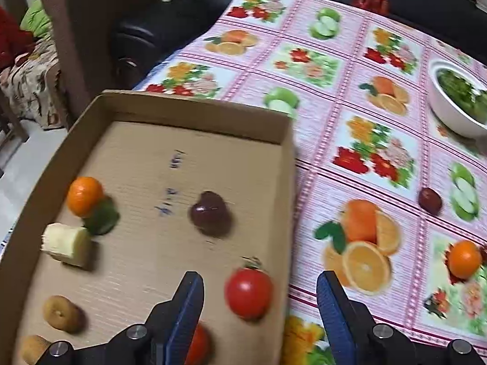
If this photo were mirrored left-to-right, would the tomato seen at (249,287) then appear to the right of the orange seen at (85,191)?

No.

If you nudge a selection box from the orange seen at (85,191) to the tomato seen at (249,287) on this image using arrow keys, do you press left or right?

Right.

